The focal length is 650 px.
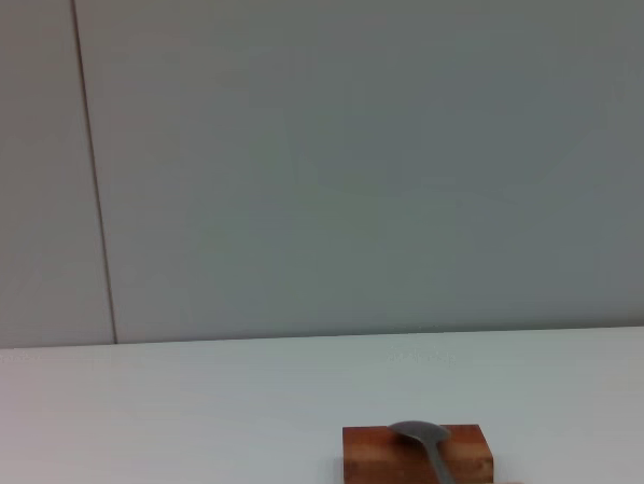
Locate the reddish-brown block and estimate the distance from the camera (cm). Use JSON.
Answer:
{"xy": [415, 458], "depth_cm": 26.6}

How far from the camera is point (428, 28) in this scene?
0.42 meters

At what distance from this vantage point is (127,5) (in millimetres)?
417

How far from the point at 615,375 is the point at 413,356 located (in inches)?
4.69

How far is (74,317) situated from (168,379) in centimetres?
10.8

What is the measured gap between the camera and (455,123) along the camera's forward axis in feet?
1.45

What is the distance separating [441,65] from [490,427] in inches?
9.00

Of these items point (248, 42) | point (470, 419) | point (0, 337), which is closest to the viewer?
point (470, 419)

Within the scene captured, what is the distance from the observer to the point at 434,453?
25.1cm

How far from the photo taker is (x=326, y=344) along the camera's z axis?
0.46m

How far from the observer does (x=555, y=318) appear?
1.567 ft

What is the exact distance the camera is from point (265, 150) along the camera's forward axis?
44.4 centimetres

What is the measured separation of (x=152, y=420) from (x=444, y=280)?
0.730 ft

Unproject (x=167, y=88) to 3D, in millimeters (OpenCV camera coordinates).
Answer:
(-102, -101, 432)

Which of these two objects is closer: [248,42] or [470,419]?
[470,419]

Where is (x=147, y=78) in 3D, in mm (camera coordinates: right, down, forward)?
(-115, -108, 430)

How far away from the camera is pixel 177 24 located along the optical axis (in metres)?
0.42
